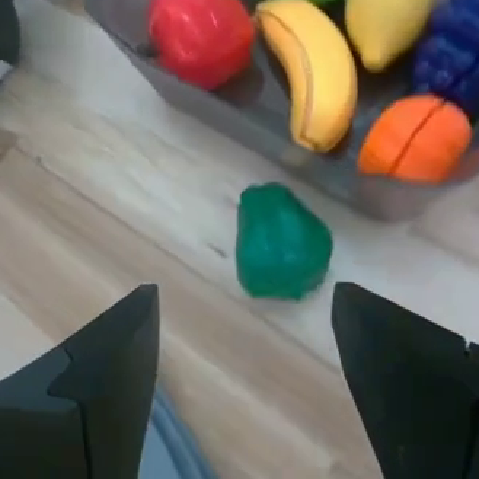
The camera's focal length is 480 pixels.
Can the hand, opened 20 millimeters, get around the dark green toy pepper? Nope.
In this picture, how far from the camera is the dark green toy pepper? 207 millimeters.
How far away from the viewer does the yellow banana at <306, 41> sit? 239 millimeters.
How far is the dark green toy pepper at <283, 236> away from the yellow banana at <306, 41>? 104 millimeters.
